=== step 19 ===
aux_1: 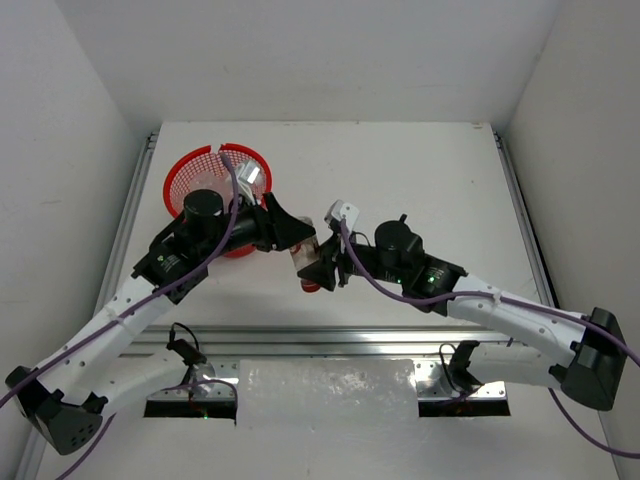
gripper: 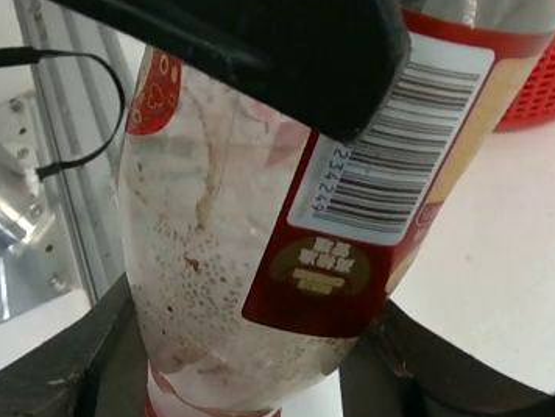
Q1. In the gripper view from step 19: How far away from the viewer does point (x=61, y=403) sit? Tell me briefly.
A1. Close to 0.073 m.

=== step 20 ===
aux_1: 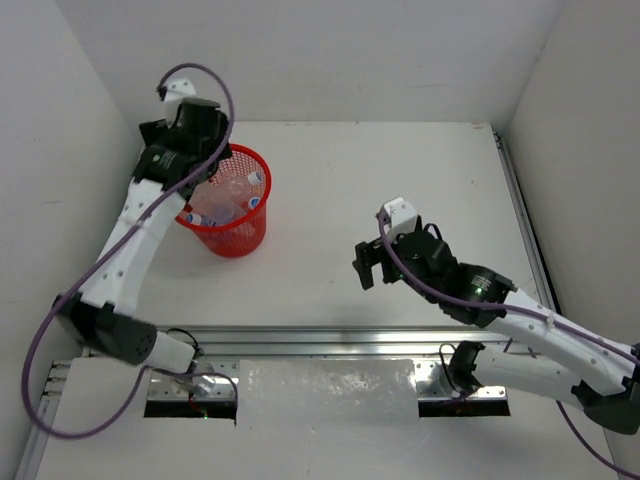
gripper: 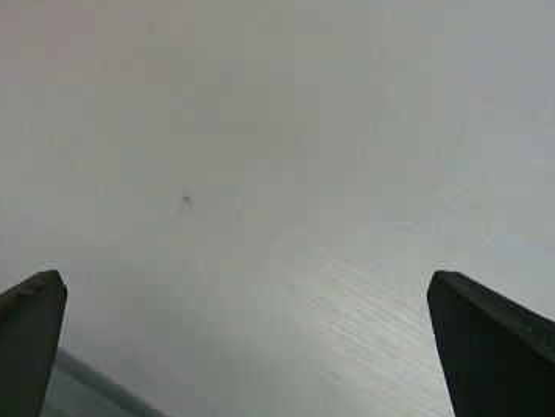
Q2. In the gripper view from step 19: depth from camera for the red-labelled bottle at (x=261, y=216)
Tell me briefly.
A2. Looks like 0.094 m.

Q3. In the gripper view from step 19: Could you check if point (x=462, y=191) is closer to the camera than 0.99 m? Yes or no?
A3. yes

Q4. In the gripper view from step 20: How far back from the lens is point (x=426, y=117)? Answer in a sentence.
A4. It's 0.398 m away.

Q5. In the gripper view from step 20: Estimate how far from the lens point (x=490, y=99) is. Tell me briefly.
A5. 0.402 m from the camera.

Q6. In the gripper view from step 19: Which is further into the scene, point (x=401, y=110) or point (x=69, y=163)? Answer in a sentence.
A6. The more distant is point (x=69, y=163).

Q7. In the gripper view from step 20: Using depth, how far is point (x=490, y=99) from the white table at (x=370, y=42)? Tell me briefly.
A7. approx 0.086 m

